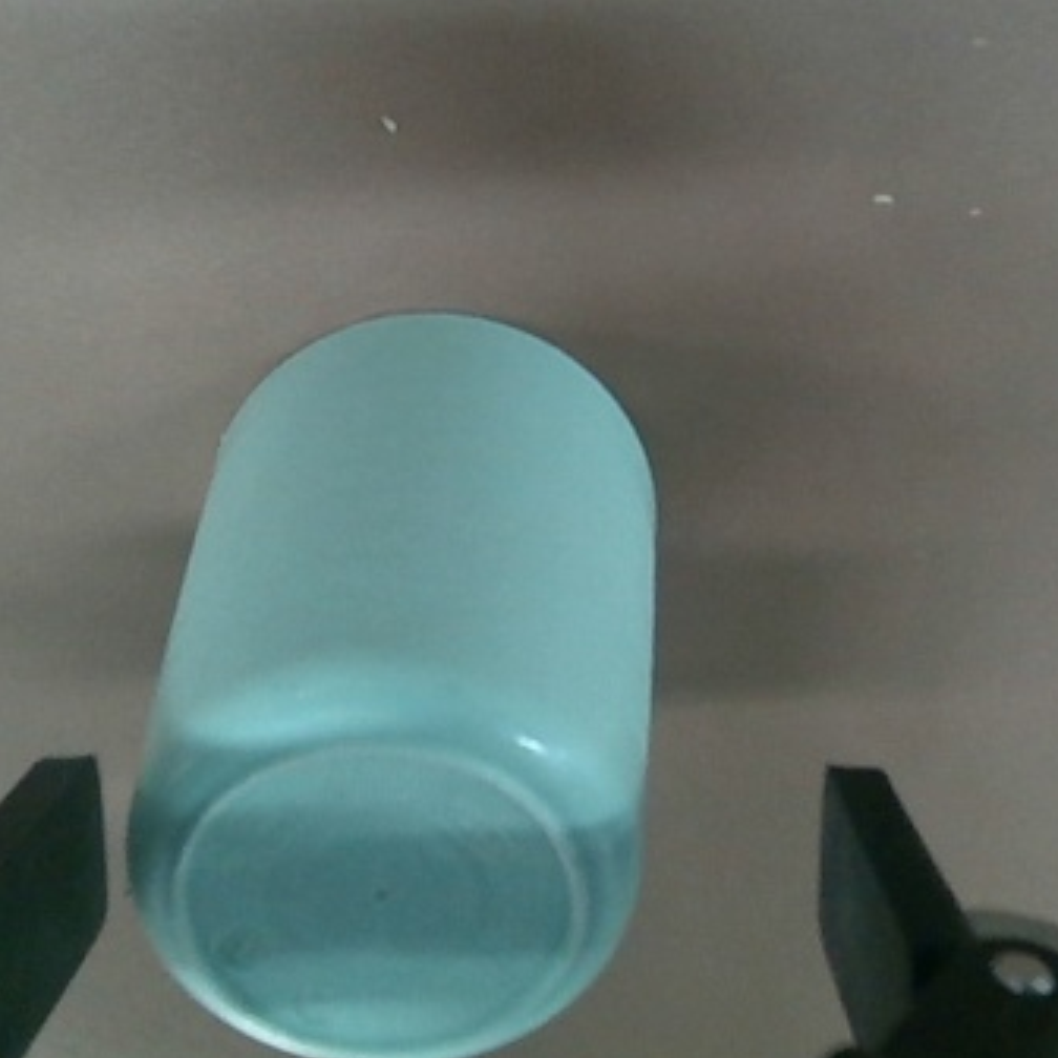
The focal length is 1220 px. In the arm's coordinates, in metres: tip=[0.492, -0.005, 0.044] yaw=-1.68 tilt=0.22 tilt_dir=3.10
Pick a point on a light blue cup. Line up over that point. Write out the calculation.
Light blue cup: pixel (382, 826)
Spot straight below the gripper: (475, 794)
Offset right in the image ≈ -0.007 m
Offset up in the image ≈ 0.021 m (measured parallel to the ground, though from here the point appears below the landing spot)
Image right, in the arm's axes = (cos(yaw), sin(yaw)) = (cos(-1.68), sin(-1.68)) = (-0.109, -0.994)
Image up, in the arm's axes = (-sin(yaw), cos(yaw)) = (0.994, -0.109)
Move = offset right * image right + offset up * image up = -0.007 * (-0.109, -0.994) + 0.021 * (0.994, -0.109) = (0.022, 0.005) m
New position = tip + move = (0.492, -0.005) + (0.022, 0.005) = (0.514, 0.000) m
Length of the move = sqrt(0.022^2 + 0.005^2) = 0.023 m
Lined up before moving (within 0.02 m)? 0.023 >= 0.02, so no
